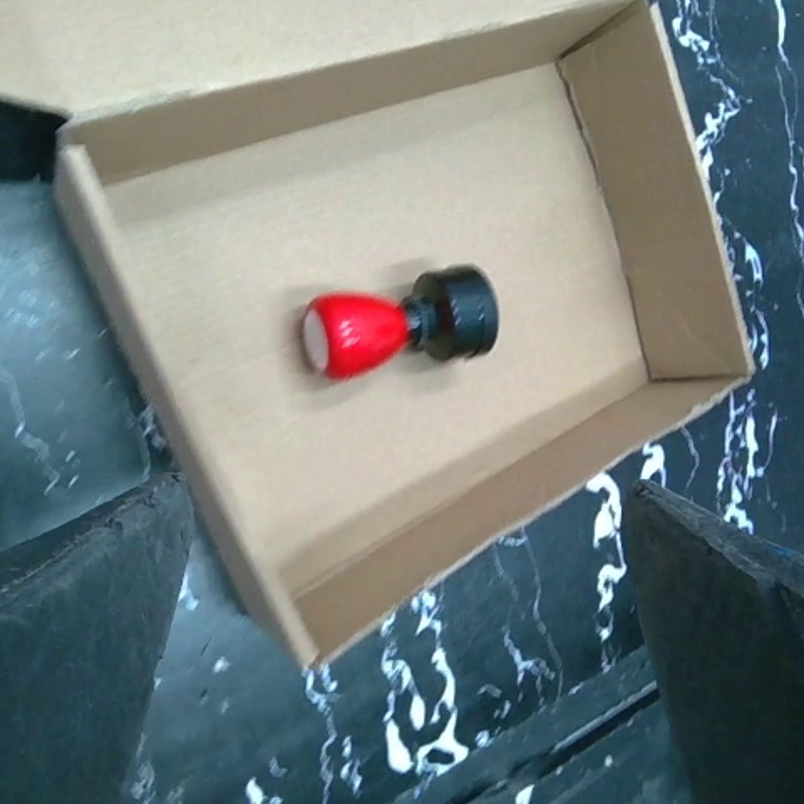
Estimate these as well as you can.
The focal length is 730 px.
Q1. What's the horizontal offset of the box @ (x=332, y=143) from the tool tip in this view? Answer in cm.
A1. left: 3.4

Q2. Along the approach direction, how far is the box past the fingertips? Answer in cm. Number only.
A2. 20.5

